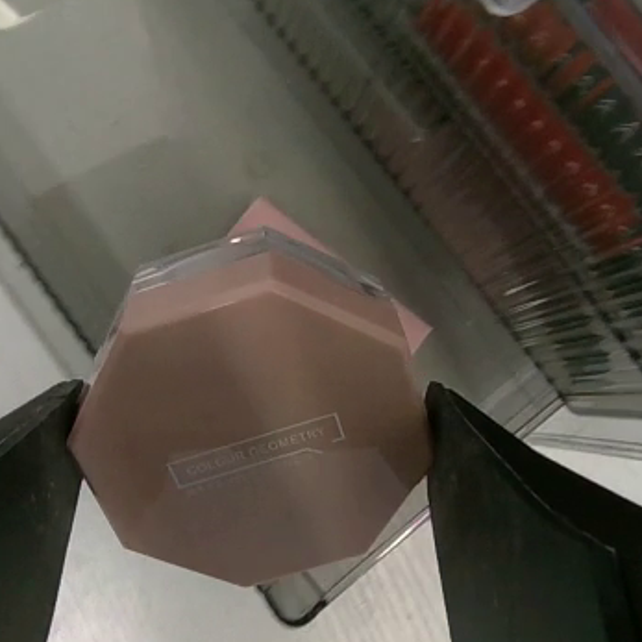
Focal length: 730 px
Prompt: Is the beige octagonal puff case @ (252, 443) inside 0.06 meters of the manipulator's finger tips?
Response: Yep.

